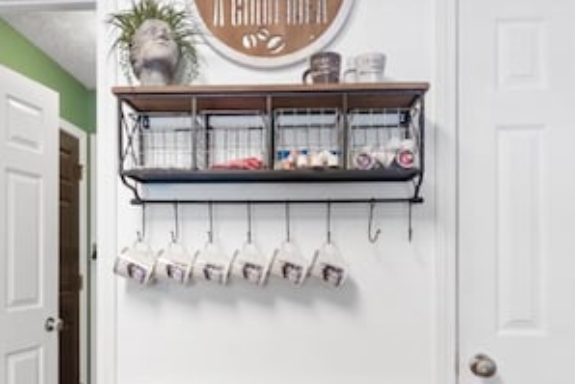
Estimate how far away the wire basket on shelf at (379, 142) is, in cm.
162.6
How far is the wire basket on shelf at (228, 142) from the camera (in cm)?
173.1
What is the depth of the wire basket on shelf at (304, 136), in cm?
169.9
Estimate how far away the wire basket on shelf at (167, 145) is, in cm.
174.5
